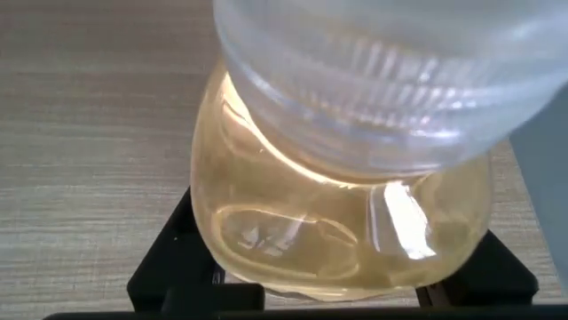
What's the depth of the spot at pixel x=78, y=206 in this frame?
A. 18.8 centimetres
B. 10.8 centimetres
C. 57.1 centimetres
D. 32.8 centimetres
A.

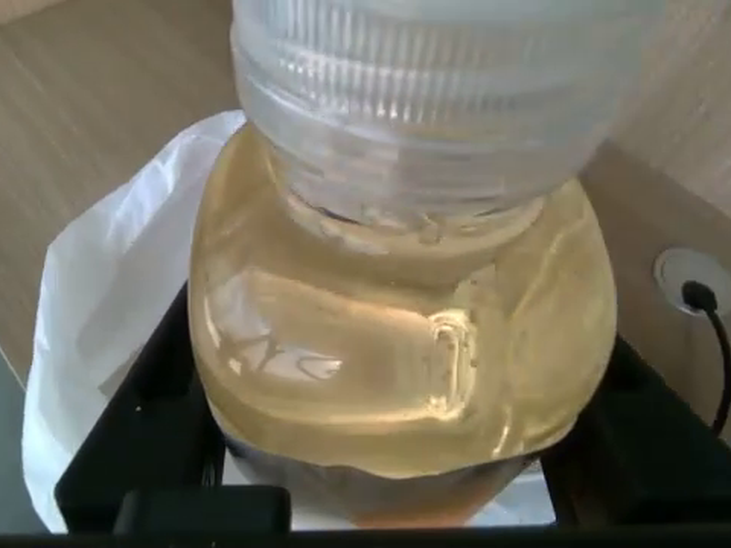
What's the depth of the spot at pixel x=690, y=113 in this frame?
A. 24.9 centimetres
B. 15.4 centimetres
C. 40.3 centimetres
C.

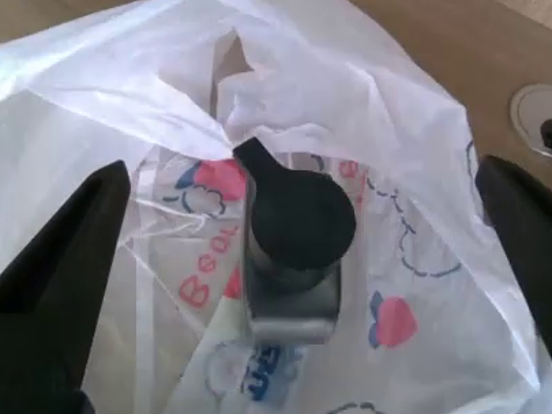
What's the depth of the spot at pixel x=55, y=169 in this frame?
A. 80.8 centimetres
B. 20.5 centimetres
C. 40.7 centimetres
B.

